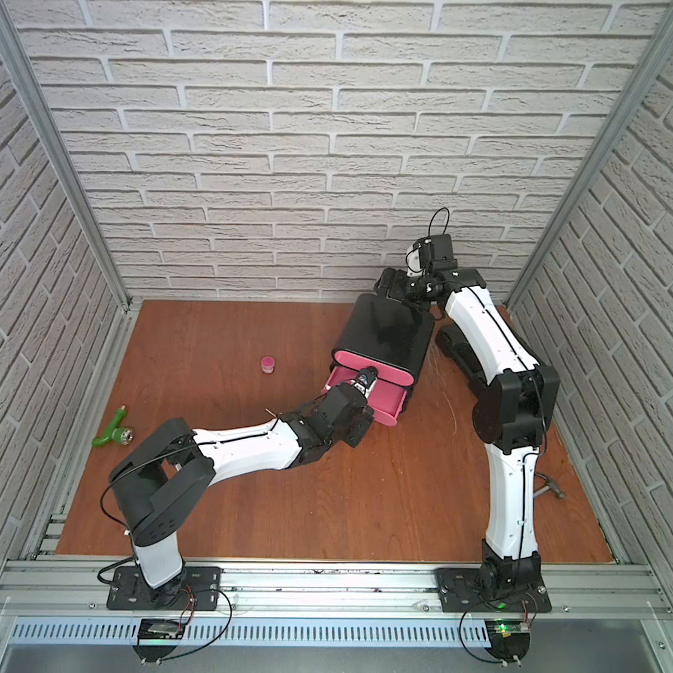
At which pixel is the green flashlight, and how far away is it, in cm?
(114, 430), 93.0 cm
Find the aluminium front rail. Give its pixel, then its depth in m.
(256, 592), 0.767 m
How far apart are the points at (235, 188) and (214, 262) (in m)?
0.244
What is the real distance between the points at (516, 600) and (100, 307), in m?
1.165
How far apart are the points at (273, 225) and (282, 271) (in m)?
0.154
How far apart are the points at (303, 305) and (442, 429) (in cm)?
53.1
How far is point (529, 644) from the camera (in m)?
0.714
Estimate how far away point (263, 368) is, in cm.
105.7
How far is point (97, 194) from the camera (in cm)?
99.8
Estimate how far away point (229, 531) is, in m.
0.823
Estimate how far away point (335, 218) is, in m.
1.055
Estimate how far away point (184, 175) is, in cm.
96.6
